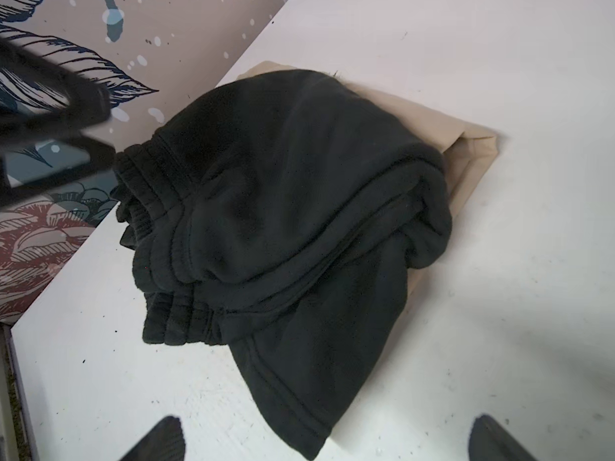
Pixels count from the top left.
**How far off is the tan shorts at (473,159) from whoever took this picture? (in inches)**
Depth: 10 inches.

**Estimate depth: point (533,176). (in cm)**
Roughly 23 centimetres from the viewpoint.

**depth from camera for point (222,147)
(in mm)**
It's 298 millimetres away.

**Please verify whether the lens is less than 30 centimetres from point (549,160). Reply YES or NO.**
YES

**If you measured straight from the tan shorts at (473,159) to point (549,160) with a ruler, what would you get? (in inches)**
Just about 2 inches.

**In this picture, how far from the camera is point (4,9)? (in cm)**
Approximately 44 centimetres.

